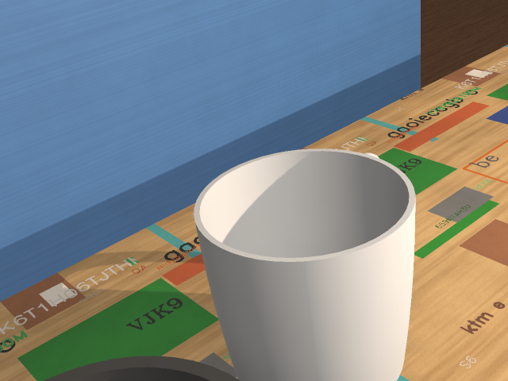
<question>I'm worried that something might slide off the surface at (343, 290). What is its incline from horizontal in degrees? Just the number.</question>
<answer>88</answer>
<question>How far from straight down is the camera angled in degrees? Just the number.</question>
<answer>61</answer>
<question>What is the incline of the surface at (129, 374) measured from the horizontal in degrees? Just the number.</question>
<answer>88</answer>
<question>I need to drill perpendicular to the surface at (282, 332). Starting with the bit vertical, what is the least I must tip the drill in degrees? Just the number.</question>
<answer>87</answer>
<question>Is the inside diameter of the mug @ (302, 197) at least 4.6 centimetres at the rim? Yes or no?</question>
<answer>Yes.</answer>
